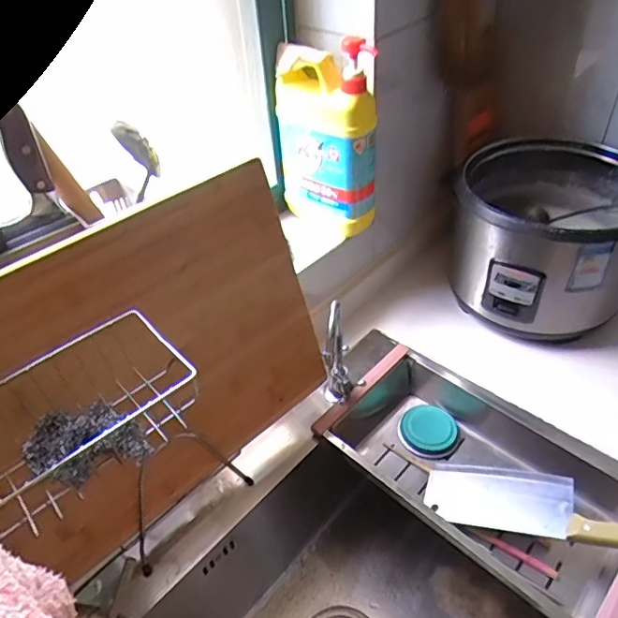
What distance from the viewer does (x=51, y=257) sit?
458 mm

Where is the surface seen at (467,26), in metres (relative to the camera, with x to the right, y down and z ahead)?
(0.203, -0.362, 0.685)

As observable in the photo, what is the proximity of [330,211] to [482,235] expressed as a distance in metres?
0.218

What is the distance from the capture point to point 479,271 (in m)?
0.775

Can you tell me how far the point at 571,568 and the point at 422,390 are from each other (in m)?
0.287

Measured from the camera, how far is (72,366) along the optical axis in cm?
45.6

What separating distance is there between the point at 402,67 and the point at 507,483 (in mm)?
626

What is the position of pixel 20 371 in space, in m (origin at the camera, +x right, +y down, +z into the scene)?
(-0.231, 0.050, 0.427)

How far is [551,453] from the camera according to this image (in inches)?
27.05

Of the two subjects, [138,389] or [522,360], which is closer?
[138,389]

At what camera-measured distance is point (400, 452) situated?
743 mm

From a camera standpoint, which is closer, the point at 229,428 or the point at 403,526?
the point at 229,428

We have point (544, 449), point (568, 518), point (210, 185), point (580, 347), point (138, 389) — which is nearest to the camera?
point (138, 389)

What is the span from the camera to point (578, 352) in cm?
76.1

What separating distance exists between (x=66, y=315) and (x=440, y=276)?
57.7cm

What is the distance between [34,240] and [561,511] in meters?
0.640

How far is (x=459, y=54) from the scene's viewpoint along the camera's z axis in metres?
0.723

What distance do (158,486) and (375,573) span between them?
365mm

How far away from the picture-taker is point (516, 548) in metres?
0.628

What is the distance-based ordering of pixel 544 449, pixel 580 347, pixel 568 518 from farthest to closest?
pixel 580 347, pixel 544 449, pixel 568 518

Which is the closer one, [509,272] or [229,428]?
[229,428]

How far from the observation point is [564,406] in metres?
0.740

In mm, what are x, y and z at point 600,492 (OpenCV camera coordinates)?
(359, 226, 658)
